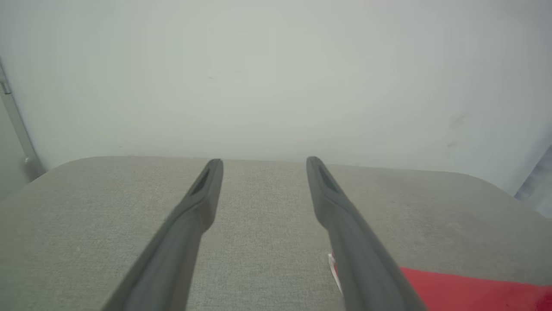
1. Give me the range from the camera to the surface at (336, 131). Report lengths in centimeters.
69.8 centimeters
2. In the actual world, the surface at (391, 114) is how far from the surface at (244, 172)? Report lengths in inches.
20.9 inches
